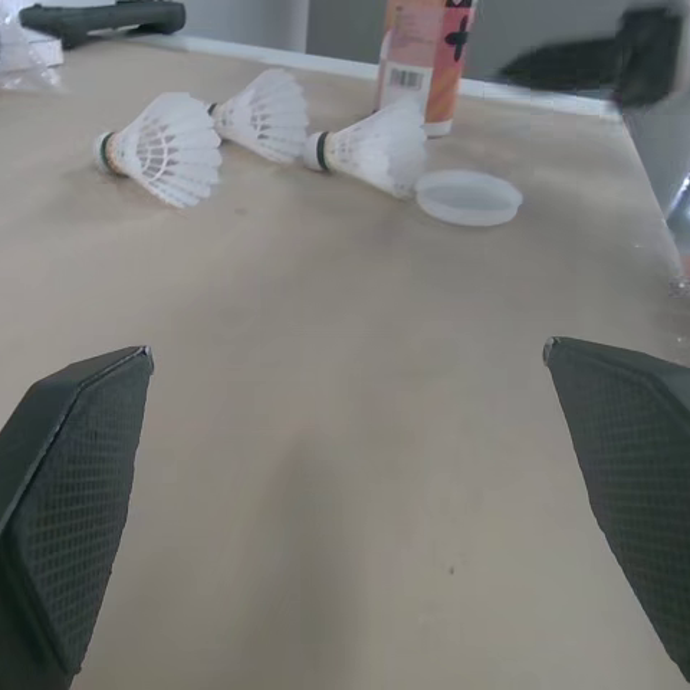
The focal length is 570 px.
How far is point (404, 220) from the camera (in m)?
0.366
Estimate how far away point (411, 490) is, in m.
0.177
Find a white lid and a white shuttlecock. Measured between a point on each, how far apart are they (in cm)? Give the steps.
White lid: at (459, 197), depth ~ 35.9 cm
White shuttlecock: at (167, 151), depth ~ 31.1 cm
Offset in the image plane ~ 17.4 cm
Depth offset = 35.9 - 31.1 = 4.8 cm
Distance = sqrt(offset in the image plane**2 + depth offset**2) = sqrt(17.4**2 + 4.8**2) = 18.0 cm
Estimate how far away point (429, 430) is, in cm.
19.9
